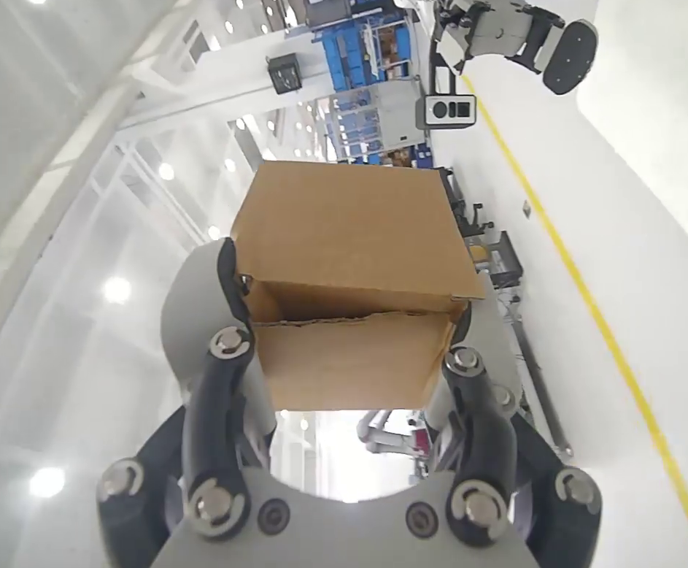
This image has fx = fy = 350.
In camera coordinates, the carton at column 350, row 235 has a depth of 12.0 centimeters.
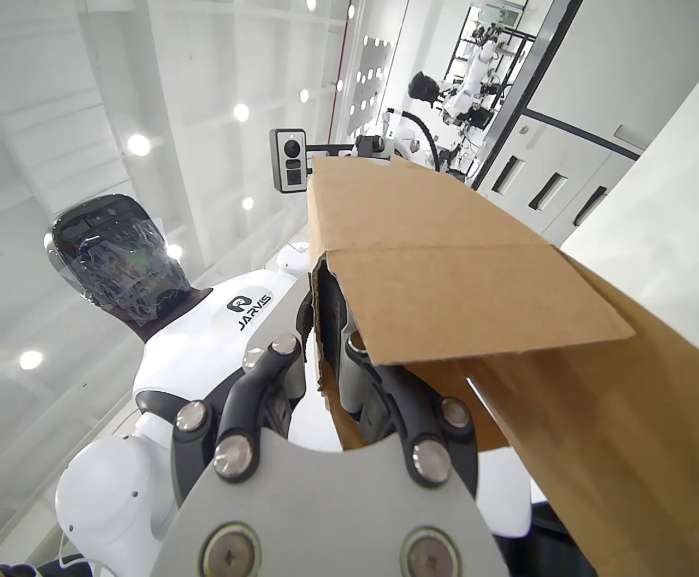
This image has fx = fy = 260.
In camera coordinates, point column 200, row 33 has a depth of 295.3 centimeters.
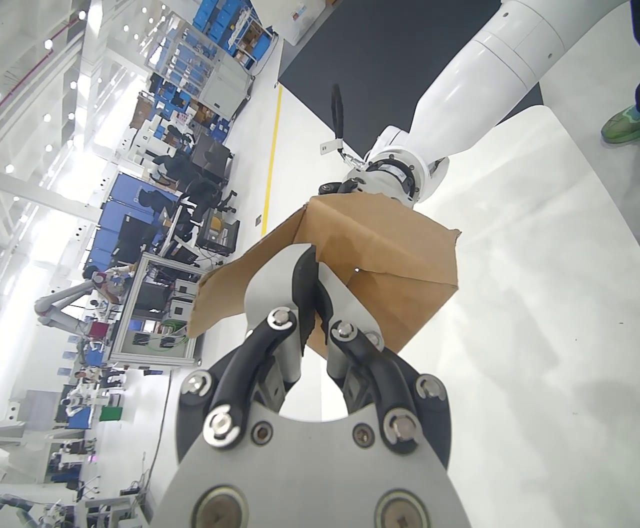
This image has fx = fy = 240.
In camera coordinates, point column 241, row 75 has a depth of 507.6 centimeters.
